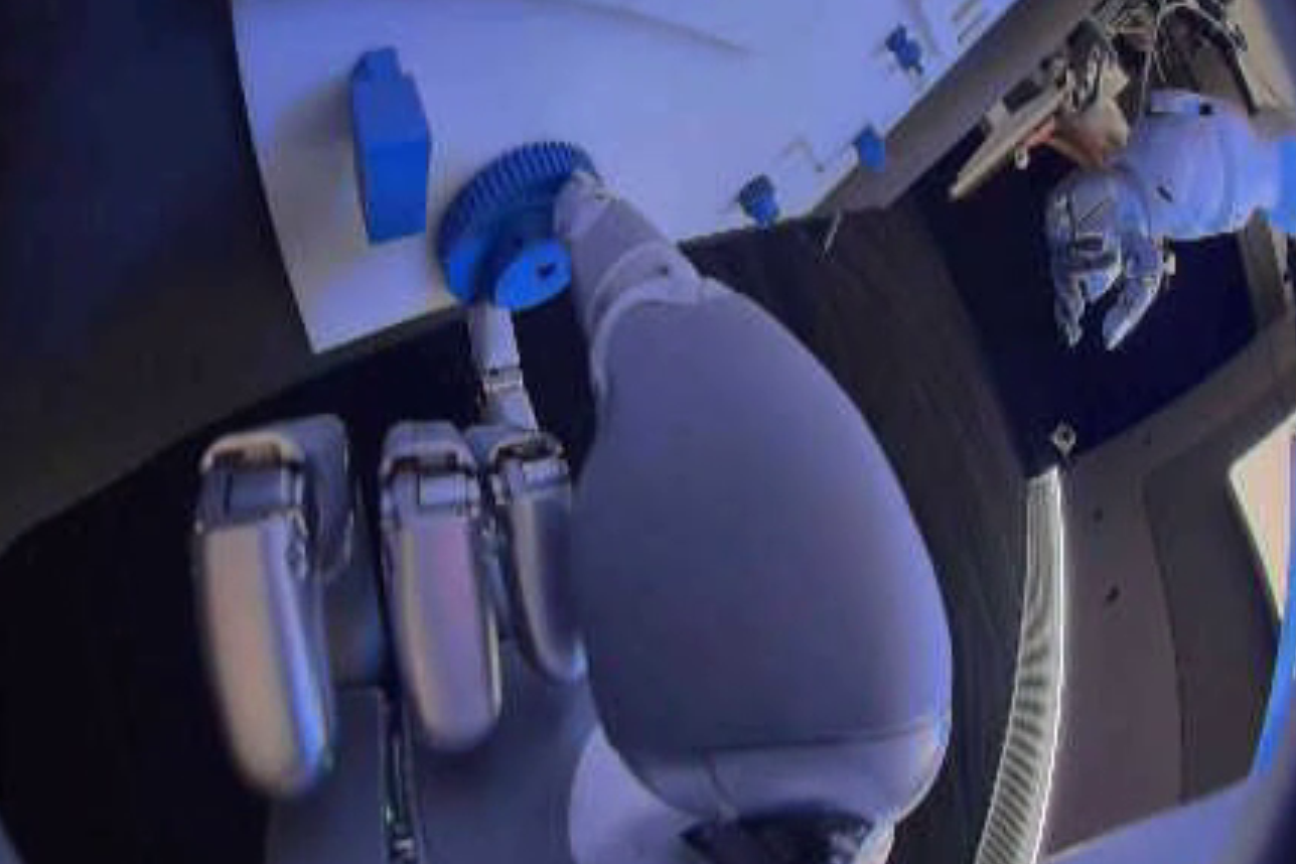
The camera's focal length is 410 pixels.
- Tell me the actual length of the small blue block @ 391,128. [inches]
= 1.2
